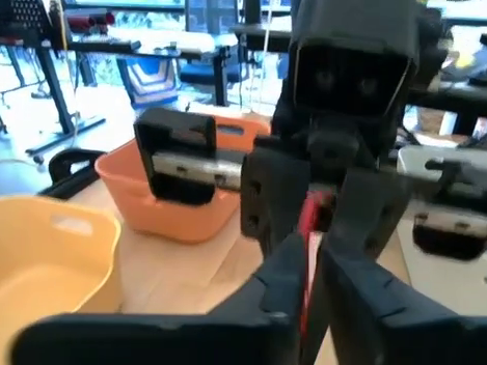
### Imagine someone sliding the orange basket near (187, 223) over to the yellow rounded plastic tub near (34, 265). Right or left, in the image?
left

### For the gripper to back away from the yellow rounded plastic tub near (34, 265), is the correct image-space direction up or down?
up

